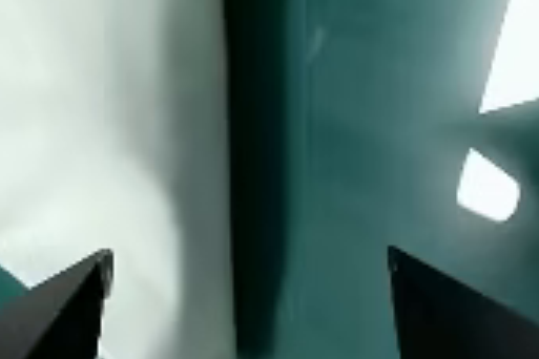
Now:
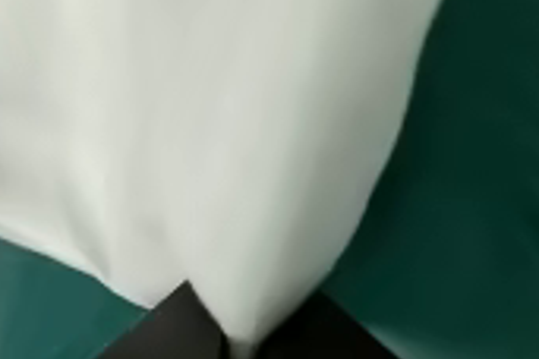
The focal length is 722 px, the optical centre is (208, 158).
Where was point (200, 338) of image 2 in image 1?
on the gripper
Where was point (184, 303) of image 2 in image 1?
on the gripper
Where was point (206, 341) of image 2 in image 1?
on the gripper
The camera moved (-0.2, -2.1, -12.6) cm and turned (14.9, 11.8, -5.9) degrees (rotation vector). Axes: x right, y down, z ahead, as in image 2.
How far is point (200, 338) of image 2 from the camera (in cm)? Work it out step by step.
In image 1: it moves with the camera, so can't triangulate
Depth: about 12.0 cm
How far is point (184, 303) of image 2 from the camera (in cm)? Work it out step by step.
In image 1: it moves with the camera, so can't triangulate
Depth: about 13.4 cm
